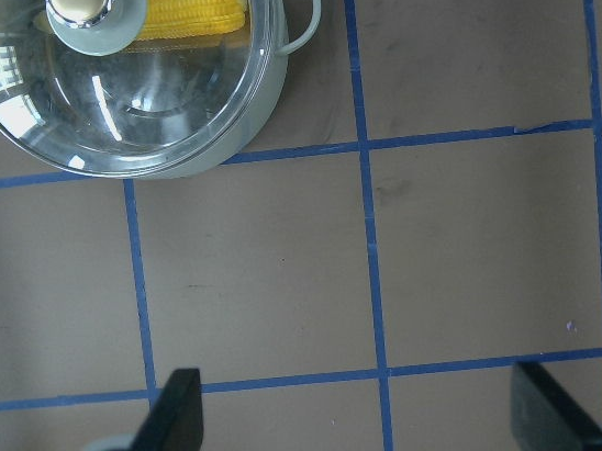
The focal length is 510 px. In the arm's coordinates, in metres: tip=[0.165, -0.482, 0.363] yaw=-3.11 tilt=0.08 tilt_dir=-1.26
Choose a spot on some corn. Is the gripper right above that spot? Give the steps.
Corn: pixel (200, 3)
Where the gripper would land: (336, 240)
Error right in the image ~ -0.109 m
Error up in the image ~ 0.205 m
Image right, in the arm's axes = (cos(yaw), sin(yaw)) = (cos(-3.11), sin(-3.11)) = (-1.000, -0.032)
Image up, in the arm's axes = (-sin(yaw), cos(yaw)) = (0.032, -1.000)
Move = error right * image right + error up * image up = -0.109 * (-1.000, -0.032) + 0.205 * (0.032, -1.000) = (0.116, -0.202) m
New position = tip + move = (0.165, -0.482) + (0.116, -0.202) = (0.281, -0.684) m
Distance to move = sqrt(0.116**2 + (-0.202)**2) = 0.233 m
Lined up (within 0.02 m)? 0.233 >= 0.02, so no
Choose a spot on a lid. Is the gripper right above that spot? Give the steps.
Lid: pixel (132, 111)
Where the gripper would land: (336, 240)
Error right in the image ~ -0.170 m
Error up in the image ~ 0.120 m
Image right, in the arm's axes = (cos(yaw), sin(yaw)) = (cos(-3.11), sin(-3.11)) = (-1.000, -0.032)
Image up, in the arm's axes = (-sin(yaw), cos(yaw)) = (0.032, -1.000)
Move = error right * image right + error up * image up = -0.170 * (-1.000, -0.032) + 0.120 * (0.032, -1.000) = (0.174, -0.115) m
New position = tip + move = (0.165, -0.482) + (0.174, -0.115) = (0.339, -0.597) m
Distance to move = sqrt(0.174**2 + (-0.115)**2) = 0.209 m
Lined up (within 0.02 m)? 0.209 >= 0.02, so no
